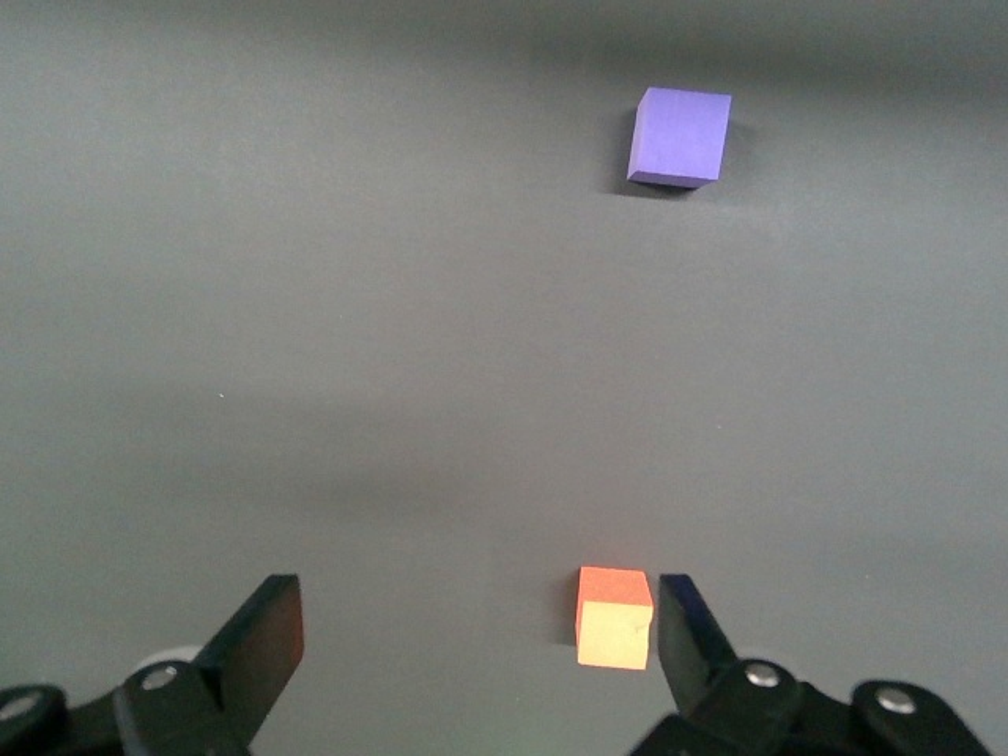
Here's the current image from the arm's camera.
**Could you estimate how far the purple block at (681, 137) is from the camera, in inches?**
17.9 inches or so.

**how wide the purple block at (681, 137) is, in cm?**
6.8 centimetres or so.

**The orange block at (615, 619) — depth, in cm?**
The depth is 53.3 centimetres.

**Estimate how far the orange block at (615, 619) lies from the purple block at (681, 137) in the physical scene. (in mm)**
About 401 millimetres apart.

